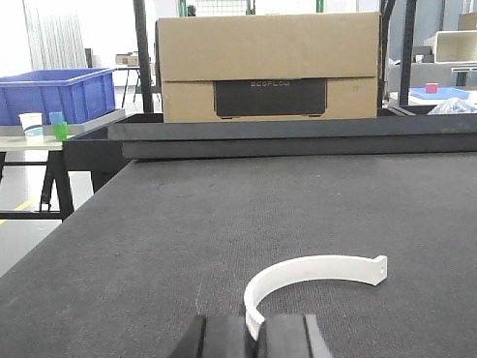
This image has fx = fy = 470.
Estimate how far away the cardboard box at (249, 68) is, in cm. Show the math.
Actual size ≈ 46.0 cm
Edges: (160, 71), (377, 64)
Size in pixels = √((377 − 160)² + (71 − 64)²) = 217 px
Distance from the camera = focal length × actual size / size in pixels = 470 × 46.0 / 217 = 99.6 cm
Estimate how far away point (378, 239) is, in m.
0.599
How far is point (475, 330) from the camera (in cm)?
40.9
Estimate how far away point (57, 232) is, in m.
0.671
